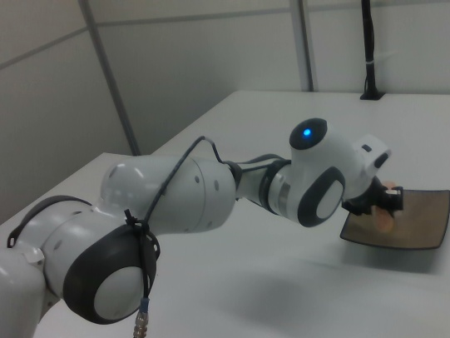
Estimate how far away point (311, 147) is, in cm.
82.0
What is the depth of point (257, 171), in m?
0.897
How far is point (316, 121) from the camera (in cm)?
84.6
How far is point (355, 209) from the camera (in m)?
1.069
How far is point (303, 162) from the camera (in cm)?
83.2
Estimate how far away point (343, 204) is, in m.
1.059
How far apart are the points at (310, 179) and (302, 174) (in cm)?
1.6
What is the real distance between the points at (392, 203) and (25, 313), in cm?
72.9
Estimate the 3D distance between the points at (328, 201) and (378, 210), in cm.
28.7
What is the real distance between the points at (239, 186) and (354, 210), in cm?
30.9
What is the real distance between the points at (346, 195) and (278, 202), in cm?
14.7
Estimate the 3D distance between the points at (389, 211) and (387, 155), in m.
0.163
